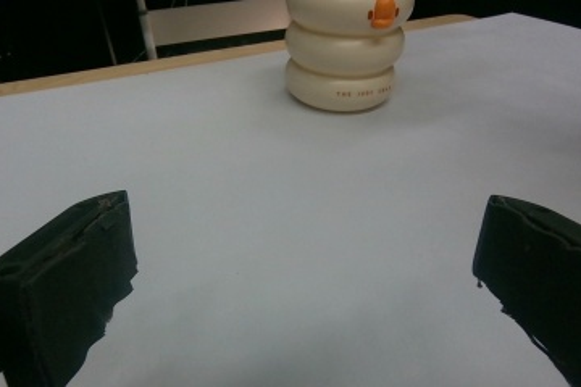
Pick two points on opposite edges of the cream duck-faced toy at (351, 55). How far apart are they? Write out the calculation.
Physical size ~ 8.8 cm
Edges: (291, 55), (399, 55)
Size in pixels = 399 - 291 = 108 px
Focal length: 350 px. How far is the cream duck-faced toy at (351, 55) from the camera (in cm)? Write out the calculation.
Distance = focal length * physical size / size in pixels = 350 * 8.8 / 108 = 28.5 cm
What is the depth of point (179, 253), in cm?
19.1
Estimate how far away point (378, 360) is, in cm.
14.8
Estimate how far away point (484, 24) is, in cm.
52.2
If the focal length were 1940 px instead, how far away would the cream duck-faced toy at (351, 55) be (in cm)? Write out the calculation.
Distance = focal length * physical size / size in pixels = 1940 * 8.8 / 108 = 158.1 cm
